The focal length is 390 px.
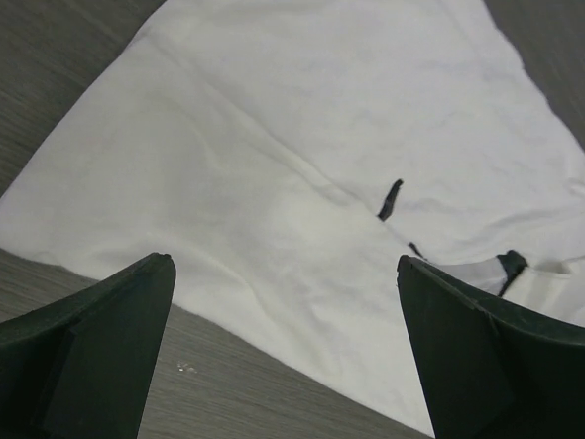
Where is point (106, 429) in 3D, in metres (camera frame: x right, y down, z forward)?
(-0.046, 0.053, 0.096)

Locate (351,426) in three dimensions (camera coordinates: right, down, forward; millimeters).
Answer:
(51, 179, 334)

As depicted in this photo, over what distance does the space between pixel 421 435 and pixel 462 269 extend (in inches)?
6.81

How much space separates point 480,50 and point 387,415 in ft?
1.058

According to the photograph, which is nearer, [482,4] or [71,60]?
[71,60]

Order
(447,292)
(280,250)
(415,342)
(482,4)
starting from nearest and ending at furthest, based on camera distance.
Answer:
(447,292)
(415,342)
(280,250)
(482,4)

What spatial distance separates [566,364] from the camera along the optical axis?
60 mm

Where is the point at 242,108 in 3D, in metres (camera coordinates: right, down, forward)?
(-0.030, -0.068, 0.236)

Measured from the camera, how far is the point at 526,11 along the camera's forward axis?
326mm

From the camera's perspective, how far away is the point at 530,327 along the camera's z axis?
7.9 centimetres

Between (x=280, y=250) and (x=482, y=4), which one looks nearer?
(x=280, y=250)

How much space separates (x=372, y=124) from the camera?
0.920 ft

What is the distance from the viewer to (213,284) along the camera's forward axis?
25.2cm

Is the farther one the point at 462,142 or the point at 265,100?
the point at 462,142

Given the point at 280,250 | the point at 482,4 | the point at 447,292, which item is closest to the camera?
the point at 447,292

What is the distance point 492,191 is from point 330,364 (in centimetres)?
21.0

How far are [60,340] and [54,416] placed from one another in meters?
0.014

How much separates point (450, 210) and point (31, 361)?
0.322 m

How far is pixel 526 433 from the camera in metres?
0.073

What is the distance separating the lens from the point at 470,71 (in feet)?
1.022

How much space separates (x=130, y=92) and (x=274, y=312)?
0.167m

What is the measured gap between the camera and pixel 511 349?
7.5cm

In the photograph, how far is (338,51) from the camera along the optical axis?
0.257 metres
